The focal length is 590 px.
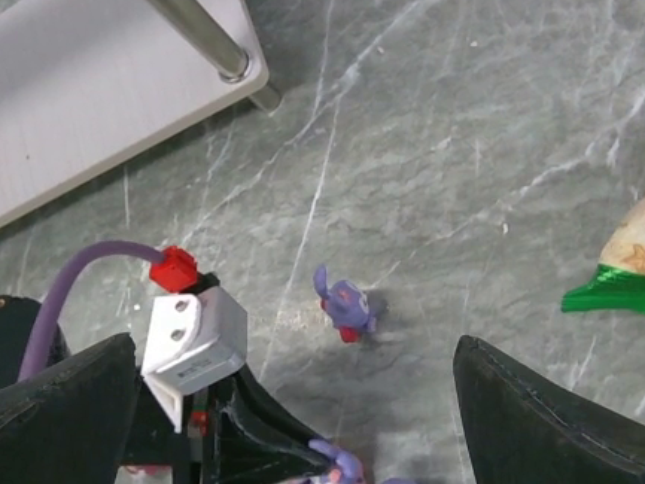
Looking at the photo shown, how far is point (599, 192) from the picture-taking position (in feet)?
1.399

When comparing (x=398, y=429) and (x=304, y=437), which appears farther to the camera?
(x=398, y=429)

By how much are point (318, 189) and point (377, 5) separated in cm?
16.7

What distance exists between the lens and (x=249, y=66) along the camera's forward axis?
0.465 meters

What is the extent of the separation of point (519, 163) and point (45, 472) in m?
0.415

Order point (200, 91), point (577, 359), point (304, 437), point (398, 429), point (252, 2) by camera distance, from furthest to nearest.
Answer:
point (252, 2), point (200, 91), point (398, 429), point (577, 359), point (304, 437)

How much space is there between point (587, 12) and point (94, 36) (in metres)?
0.410

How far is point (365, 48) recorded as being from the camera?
0.510 m

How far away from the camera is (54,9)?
0.549 meters

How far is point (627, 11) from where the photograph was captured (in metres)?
0.445

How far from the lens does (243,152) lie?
52.9cm

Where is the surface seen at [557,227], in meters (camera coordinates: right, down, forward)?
(0.172, -0.011, 0.431)

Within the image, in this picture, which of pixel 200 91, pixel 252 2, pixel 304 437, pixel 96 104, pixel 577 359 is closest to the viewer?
pixel 304 437

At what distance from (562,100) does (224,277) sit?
1.007ft

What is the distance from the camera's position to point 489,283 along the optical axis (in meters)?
0.439

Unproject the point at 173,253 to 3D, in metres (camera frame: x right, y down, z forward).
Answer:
(-0.075, 0.006, 0.294)

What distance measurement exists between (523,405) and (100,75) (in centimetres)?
50.6

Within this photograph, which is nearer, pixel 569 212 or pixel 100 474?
pixel 100 474

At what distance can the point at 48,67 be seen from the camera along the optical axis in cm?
53.8

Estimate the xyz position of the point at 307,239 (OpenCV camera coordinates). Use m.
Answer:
(-0.013, -0.002, 0.494)

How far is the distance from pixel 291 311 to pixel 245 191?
117mm

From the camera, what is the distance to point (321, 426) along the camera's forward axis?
459mm

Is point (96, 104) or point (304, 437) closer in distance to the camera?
point (304, 437)
